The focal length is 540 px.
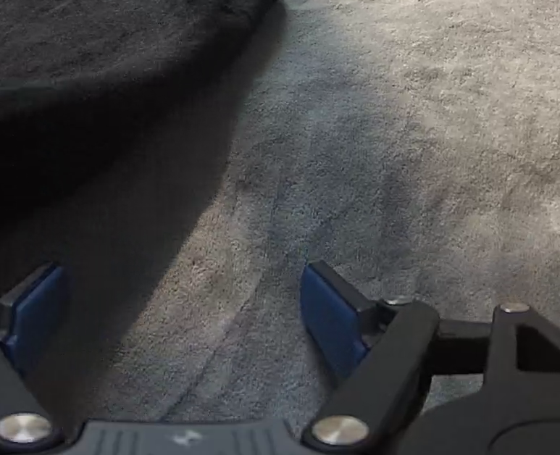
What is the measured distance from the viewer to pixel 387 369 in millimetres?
79

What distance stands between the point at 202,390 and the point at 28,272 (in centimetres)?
7.9

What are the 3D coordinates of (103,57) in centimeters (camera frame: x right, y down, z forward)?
(-8.5, -8.2, 24.1)

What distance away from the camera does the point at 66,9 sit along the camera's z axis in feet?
0.927

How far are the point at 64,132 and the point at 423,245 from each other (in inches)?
4.83

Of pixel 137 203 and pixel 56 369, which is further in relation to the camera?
pixel 137 203

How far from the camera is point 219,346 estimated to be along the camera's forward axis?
160mm

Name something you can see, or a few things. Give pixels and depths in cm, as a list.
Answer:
- bare sheet (469, 96): 20.1 cm

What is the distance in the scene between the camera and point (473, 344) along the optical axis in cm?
9.3

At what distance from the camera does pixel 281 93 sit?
0.709ft

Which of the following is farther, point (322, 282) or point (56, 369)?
point (56, 369)

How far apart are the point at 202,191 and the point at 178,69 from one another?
56mm

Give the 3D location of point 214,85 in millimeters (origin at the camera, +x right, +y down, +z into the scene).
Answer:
(-27, -60, 222)

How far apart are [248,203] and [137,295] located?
0.050 metres

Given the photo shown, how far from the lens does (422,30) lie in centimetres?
22.7

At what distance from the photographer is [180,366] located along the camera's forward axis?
15.7 centimetres

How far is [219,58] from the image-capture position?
225 mm

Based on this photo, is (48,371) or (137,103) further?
(137,103)
